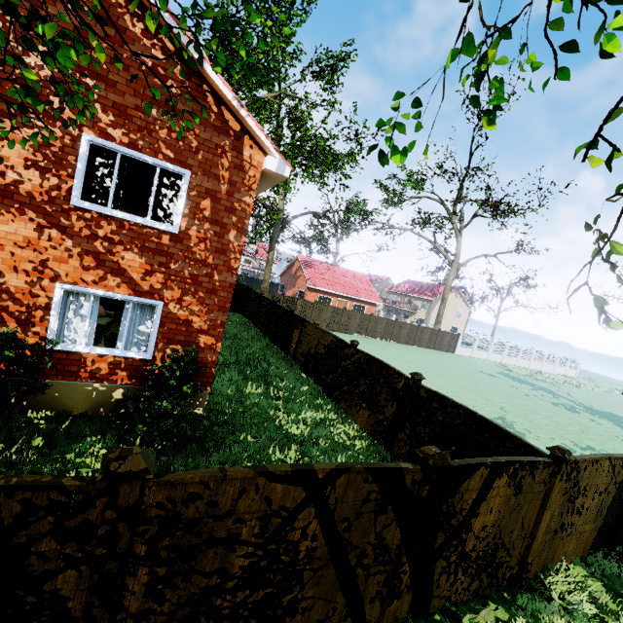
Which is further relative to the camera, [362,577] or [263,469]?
[362,577]

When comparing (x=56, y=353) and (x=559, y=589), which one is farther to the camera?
(x=56, y=353)

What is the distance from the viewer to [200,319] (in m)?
7.65

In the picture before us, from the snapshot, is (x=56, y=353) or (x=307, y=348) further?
(x=307, y=348)

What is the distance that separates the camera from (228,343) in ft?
51.3

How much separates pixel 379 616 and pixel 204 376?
581cm

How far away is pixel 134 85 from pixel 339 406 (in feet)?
33.7

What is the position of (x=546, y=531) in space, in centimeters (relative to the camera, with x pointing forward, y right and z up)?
(550, 415, -388)

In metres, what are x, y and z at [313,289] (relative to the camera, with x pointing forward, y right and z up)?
(36.03, 0.28, 2.53)

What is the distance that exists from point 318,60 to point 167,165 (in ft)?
65.5

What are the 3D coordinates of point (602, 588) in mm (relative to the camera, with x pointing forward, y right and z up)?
(5824, 5433, -5178)

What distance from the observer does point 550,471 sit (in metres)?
5.15

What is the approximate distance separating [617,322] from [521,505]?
3.97 metres

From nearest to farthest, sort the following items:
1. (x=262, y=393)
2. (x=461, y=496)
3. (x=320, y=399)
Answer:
(x=461, y=496) → (x=262, y=393) → (x=320, y=399)

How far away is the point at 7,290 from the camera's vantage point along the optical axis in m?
6.08

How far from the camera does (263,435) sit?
25.5 feet

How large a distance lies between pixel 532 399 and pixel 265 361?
20.1 metres

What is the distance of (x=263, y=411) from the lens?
9.14m

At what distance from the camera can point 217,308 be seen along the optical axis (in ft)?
25.5

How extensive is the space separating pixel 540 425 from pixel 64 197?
822 inches

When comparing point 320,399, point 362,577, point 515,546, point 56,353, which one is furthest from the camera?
point 320,399

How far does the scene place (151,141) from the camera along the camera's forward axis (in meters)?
6.55

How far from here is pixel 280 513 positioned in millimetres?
3068
